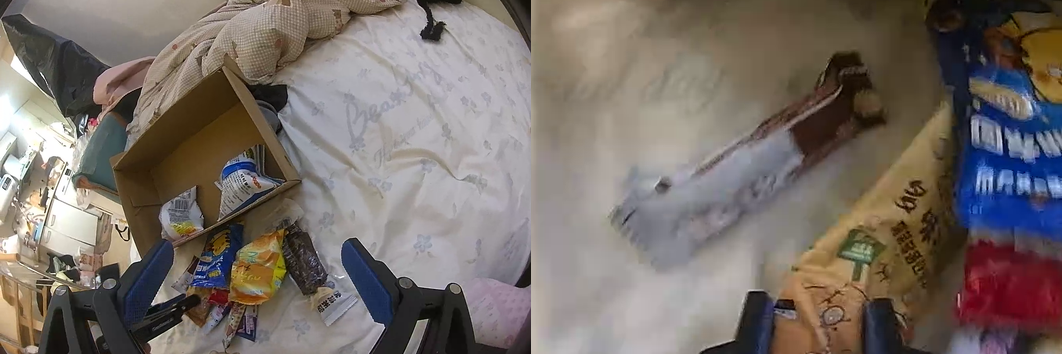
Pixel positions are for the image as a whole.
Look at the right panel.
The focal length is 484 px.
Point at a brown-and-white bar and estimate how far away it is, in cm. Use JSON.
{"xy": [752, 165], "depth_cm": 13.7}
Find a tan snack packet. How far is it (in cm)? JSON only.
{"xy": [884, 236], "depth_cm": 12.7}
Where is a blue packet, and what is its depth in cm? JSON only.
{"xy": [1049, 150], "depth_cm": 12.7}
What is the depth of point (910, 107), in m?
0.164
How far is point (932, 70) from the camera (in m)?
0.168
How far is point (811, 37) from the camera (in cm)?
16.1
